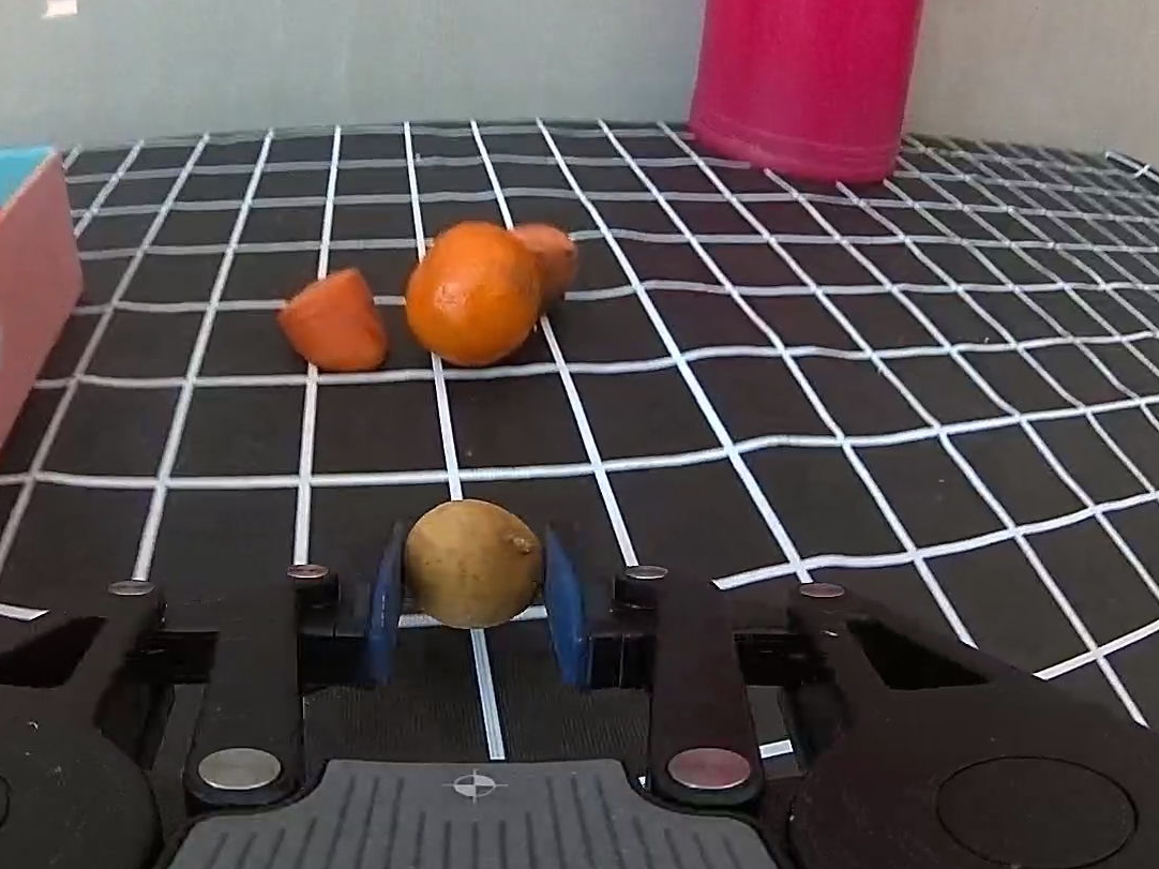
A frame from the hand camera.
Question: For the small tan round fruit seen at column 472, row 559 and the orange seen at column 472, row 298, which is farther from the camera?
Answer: The orange.

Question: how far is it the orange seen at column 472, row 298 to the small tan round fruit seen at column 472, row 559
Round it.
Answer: 11 centimeters.

